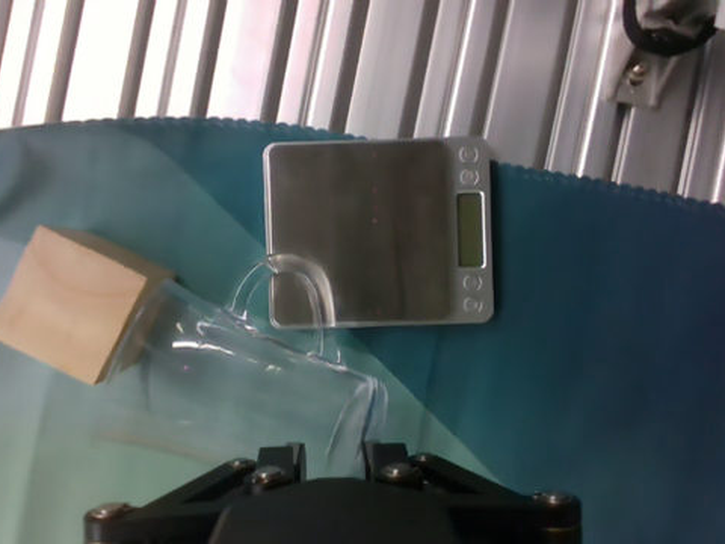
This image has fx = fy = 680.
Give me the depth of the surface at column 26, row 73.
approximately 39 cm
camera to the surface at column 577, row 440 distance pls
approximately 40 cm
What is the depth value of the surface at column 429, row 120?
approximately 40 cm
